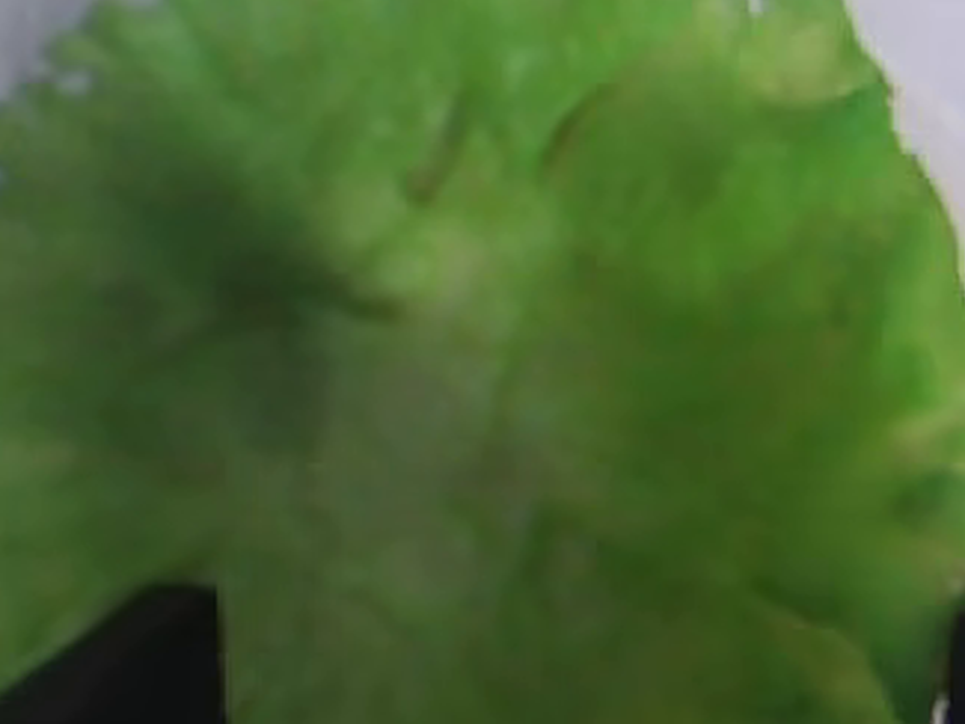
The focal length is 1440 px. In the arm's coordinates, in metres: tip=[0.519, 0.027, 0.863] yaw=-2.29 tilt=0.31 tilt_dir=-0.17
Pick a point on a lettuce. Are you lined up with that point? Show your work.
Lettuce: pixel (461, 289)
Going straight down, the gripper lands at: (632, 604)
Gap right in the image ≈ -0.017 m
Gap up in the image ≈ 0.030 m
Image right, in the arm's axes = (cos(yaw), sin(yaw)) = (cos(-2.29), sin(-2.29)) = (-0.659, -0.752)
Image up, in the arm's axes = (-sin(yaw), cos(yaw)) = (0.752, -0.659)
Move = gap right * image right + gap up * image up = -0.017 * (-0.659, -0.752) + 0.030 * (0.752, -0.659) = (0.034, -0.007) m
Goal = tip + move = (0.519, 0.027) + (0.034, -0.007) = (0.553, 0.020) m
Distance to move = sqrt(0.034^2 + (-0.007)^2) = 0.035 m
Lined up (within 0.02 m)? 0.035 >= 0.02, so no
